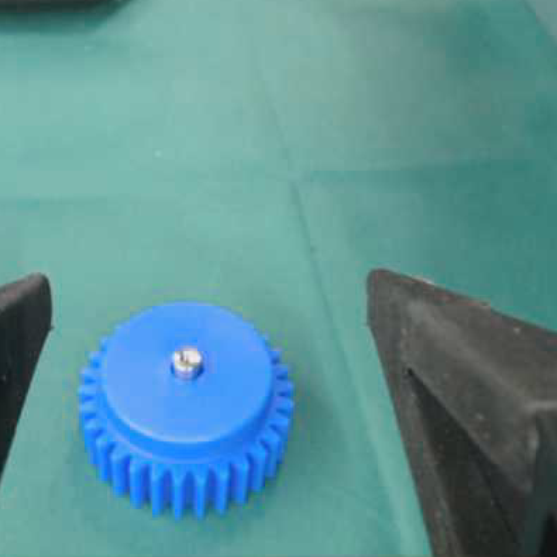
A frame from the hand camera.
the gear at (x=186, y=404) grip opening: 9 centimeters
